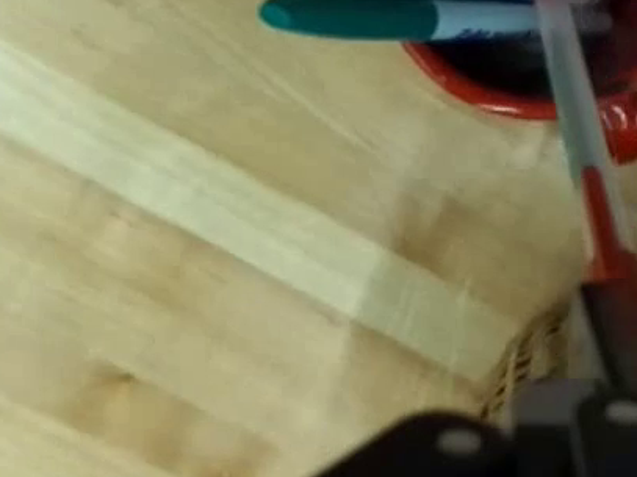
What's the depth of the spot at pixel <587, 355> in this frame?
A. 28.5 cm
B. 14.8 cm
B
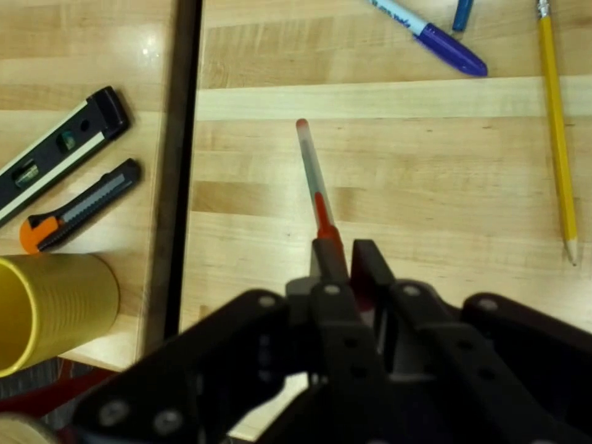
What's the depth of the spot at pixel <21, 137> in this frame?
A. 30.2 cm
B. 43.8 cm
B
